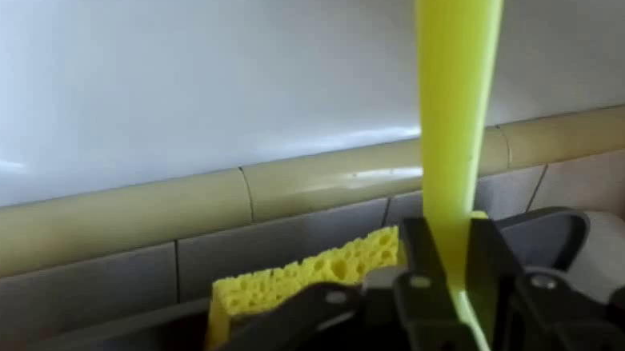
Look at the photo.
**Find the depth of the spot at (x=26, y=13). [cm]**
28.6 cm.

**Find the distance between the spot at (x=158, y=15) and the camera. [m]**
0.311 m.

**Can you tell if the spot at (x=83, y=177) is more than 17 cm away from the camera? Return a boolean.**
True

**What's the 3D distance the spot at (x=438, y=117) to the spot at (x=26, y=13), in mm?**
223 mm.

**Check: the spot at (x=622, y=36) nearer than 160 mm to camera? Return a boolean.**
False

